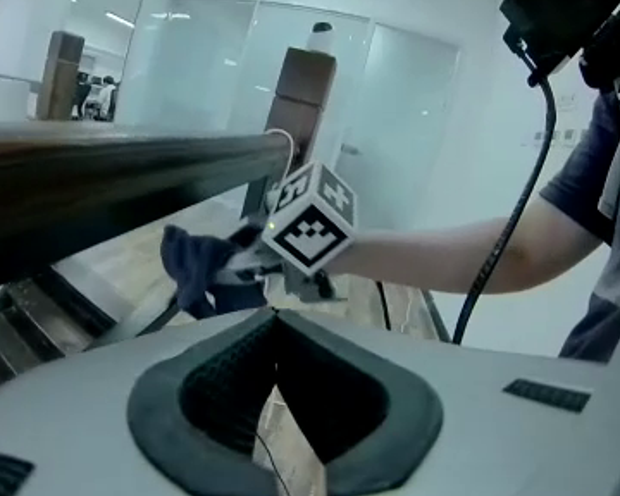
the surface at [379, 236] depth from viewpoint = 0.28 m
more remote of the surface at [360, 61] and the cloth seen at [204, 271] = the surface at [360, 61]
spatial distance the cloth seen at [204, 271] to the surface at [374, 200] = 2.47 m
